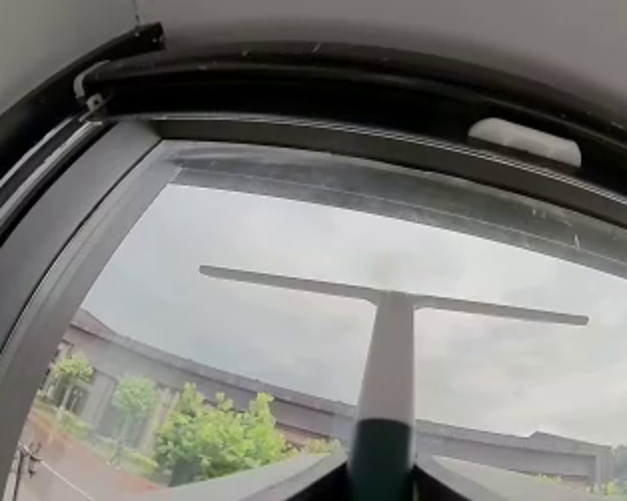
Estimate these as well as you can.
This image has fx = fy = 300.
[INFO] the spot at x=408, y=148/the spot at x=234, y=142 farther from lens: The spot at x=234, y=142.
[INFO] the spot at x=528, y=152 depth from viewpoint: 16.3 cm.
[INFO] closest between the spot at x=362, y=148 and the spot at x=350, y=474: The spot at x=350, y=474.
